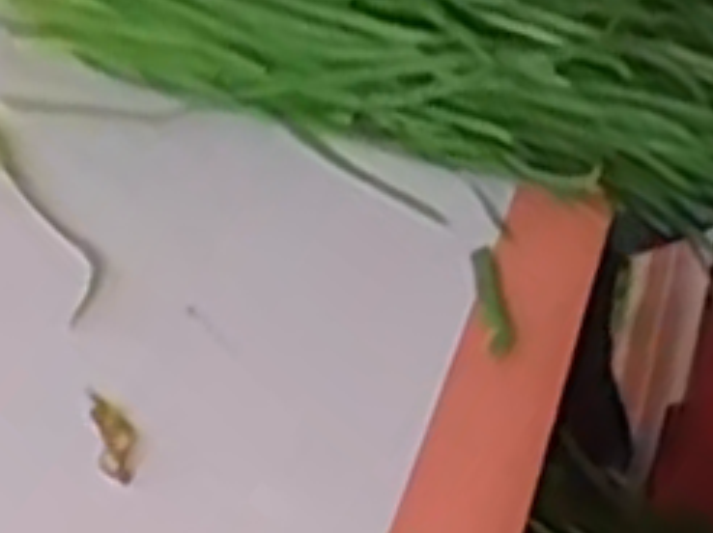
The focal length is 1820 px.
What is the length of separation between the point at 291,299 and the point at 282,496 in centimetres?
9.4

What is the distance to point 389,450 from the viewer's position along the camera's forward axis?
535 millimetres

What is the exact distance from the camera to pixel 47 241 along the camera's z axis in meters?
0.62

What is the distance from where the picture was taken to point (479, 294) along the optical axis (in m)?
0.60

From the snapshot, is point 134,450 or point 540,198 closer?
point 134,450

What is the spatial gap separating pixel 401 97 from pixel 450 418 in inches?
5.89

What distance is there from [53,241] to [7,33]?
5.49 inches

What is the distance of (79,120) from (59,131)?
0.01 meters

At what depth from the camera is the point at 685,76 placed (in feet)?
2.22

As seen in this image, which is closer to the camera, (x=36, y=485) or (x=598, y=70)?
(x=36, y=485)

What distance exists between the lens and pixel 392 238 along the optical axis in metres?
0.62

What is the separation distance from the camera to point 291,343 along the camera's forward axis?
58.2 cm

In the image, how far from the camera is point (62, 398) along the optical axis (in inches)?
21.66

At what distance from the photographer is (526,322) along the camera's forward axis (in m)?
0.58

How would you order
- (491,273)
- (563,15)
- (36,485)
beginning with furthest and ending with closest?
(563,15) > (491,273) > (36,485)

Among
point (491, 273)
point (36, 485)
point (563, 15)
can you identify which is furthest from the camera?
point (563, 15)

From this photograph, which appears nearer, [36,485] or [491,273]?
[36,485]

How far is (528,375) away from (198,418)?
10.2cm

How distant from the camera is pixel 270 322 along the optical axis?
58.9 cm

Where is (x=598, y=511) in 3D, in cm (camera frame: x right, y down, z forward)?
(13.4, 13.5, 101.2)

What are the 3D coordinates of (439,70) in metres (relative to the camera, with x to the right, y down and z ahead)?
(0.029, -0.070, 0.651)

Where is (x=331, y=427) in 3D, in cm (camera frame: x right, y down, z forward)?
(-0.7, 4.8, 54.6)

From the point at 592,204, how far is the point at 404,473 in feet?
0.46
